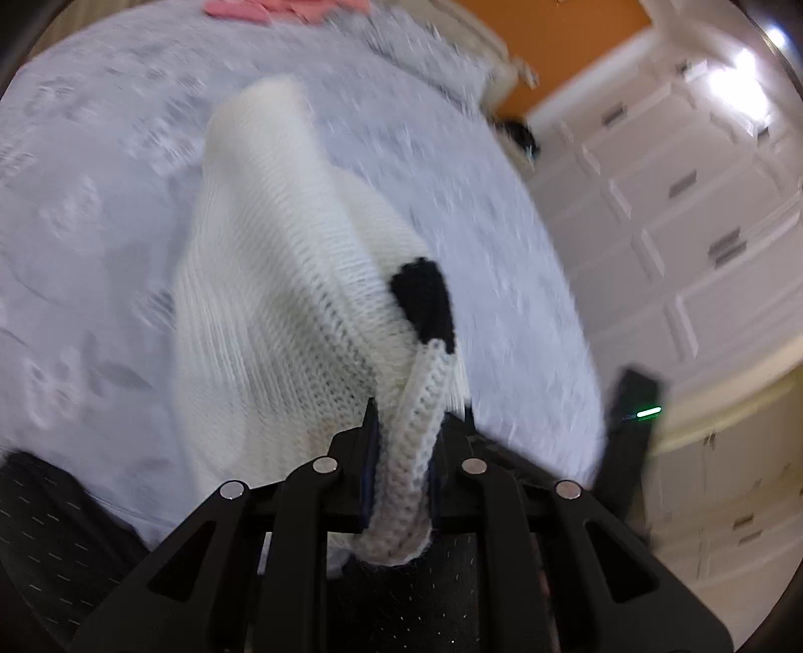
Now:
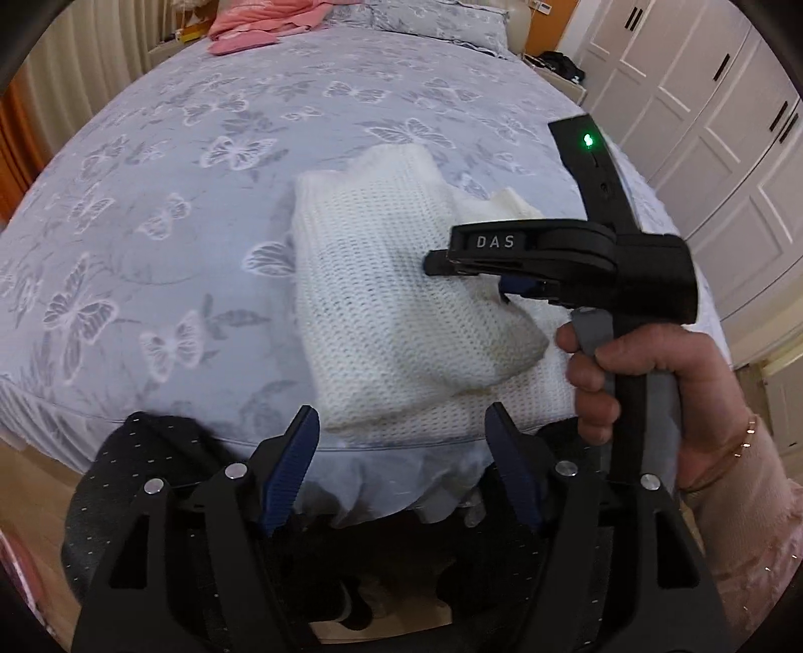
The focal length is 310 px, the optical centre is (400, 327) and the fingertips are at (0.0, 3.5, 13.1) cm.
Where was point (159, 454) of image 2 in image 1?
[41, 511]
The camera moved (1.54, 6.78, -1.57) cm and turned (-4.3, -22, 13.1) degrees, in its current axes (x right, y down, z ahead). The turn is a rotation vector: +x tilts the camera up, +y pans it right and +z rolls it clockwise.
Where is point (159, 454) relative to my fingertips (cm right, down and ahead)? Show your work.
Same point in image 1: (41, 511)
Lens distortion: too large to triangulate
Depth by eye: about 16.4 cm
Right of the camera: about -18.0 cm
Down from the camera: about 9.5 cm
Offset = (right, down, depth) - fingertips = (-18.0, 9.5, 16.4) - (0.0, 3.5, 13.1) = (-18.0, 6.0, 3.3) cm
Between the fingers? no
